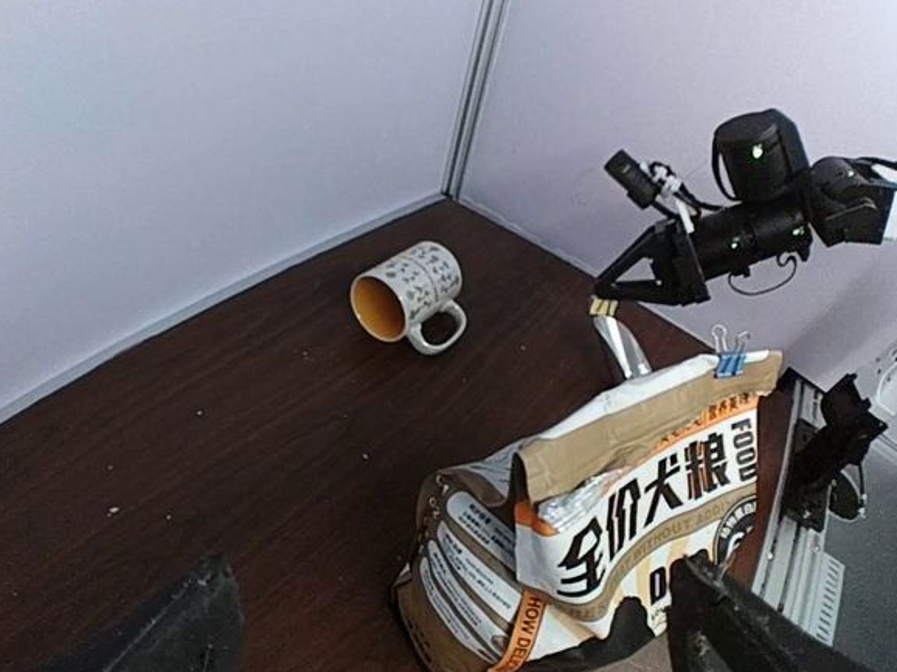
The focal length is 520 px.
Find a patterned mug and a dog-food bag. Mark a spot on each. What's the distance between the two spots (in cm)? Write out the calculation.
Patterned mug: at (413, 286), depth ≈ 59.2 cm
Dog-food bag: at (551, 539), depth ≈ 22.3 cm
Gap in the image plane ≈ 16.5 cm
Depth gap = 59.2 - 22.3 = 36.9 cm
Straight-line distance = sqrt(gap in the image plane^2 + depth gap^2) = sqrt(16.5^2 + 36.9^2) = 40.4 cm
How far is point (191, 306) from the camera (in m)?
0.607
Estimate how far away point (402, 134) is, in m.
0.804
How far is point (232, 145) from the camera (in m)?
0.555
